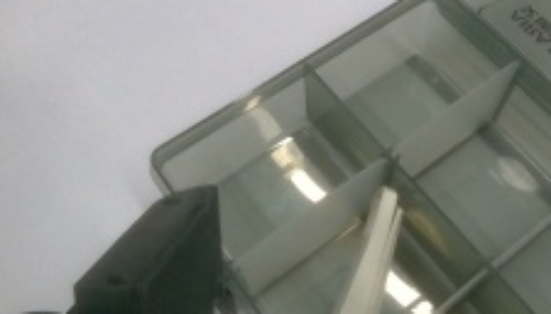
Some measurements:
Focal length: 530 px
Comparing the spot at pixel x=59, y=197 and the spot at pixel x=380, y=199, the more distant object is the spot at pixel x=59, y=197.
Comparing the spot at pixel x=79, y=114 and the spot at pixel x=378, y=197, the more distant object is the spot at pixel x=79, y=114.
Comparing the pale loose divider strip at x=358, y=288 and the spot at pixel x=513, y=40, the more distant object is the spot at pixel x=513, y=40.
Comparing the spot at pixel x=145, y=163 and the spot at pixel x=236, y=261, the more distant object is the spot at pixel x=145, y=163.
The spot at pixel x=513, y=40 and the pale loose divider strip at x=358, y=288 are 5.1 inches apart.
